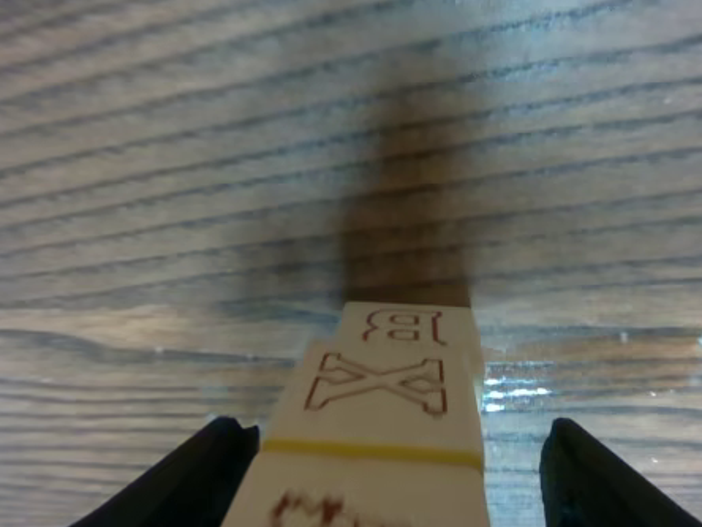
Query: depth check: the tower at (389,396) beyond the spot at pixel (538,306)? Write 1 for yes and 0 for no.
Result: 0
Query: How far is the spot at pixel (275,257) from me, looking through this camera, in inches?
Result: 4.9 in
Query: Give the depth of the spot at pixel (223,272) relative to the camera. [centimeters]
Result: 12.8 cm
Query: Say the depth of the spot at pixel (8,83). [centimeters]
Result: 12.1 cm
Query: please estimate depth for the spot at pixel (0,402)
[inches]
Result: 5.8 in
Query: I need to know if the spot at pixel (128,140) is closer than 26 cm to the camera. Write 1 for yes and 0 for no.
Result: 1
